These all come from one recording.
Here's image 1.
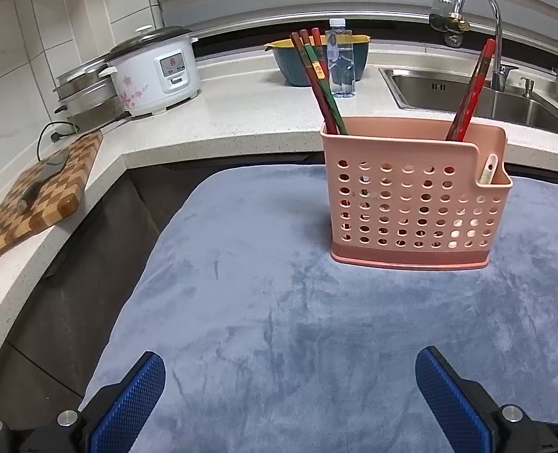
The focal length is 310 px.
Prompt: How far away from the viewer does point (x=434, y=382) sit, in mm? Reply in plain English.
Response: Measured from the camera, point (x=434, y=382) is 88 millimeters away.

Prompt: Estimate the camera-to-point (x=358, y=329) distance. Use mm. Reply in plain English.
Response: Seen from the camera, point (x=358, y=329) lies at a depth of 257 millimeters.

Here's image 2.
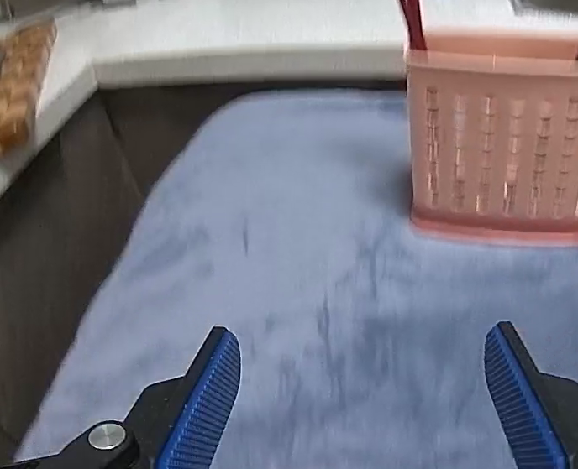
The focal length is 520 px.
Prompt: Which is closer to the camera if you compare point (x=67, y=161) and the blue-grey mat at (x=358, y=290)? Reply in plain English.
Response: Looking at point (x=67, y=161) and the blue-grey mat at (x=358, y=290), the camera sits closer to the blue-grey mat at (x=358, y=290).

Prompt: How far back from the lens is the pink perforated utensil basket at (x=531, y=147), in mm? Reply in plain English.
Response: The pink perforated utensil basket at (x=531, y=147) sits 310 millimeters from the camera.

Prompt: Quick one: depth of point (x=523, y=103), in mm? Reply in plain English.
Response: The range from the camera to point (x=523, y=103) is 291 millimeters.

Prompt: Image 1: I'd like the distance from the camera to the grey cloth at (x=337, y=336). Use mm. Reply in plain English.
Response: The camera is separated from the grey cloth at (x=337, y=336) by 255 millimeters.

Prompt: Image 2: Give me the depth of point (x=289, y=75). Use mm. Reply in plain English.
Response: Measured from the camera, point (x=289, y=75) is 589 millimeters away.

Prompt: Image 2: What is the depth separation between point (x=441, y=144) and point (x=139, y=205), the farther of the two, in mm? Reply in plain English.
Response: The depth gap between point (x=441, y=144) and the farther point (x=139, y=205) is 483 millimeters.

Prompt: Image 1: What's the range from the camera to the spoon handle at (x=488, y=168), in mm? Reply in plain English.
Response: The spoon handle at (x=488, y=168) is at a depth of 265 millimeters.

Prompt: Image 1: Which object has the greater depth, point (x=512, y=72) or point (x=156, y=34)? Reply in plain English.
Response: Comparing how far point (x=512, y=72) and point (x=156, y=34) are from the camera, the farther is point (x=512, y=72).

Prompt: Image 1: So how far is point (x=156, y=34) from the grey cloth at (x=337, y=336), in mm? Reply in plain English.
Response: Taking depth into account, point (x=156, y=34) and the grey cloth at (x=337, y=336) are 796 millimeters apart.

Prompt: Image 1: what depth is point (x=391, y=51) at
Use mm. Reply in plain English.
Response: Relative to the camera, point (x=391, y=51) sits at a depth of 838 millimeters.

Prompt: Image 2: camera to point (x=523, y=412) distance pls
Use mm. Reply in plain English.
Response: The z-distance from the camera to point (x=523, y=412) is 85 millimeters.

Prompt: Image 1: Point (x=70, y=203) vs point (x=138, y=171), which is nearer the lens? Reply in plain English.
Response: Between point (x=70, y=203) and point (x=138, y=171), the one closer to the camera is point (x=70, y=203).

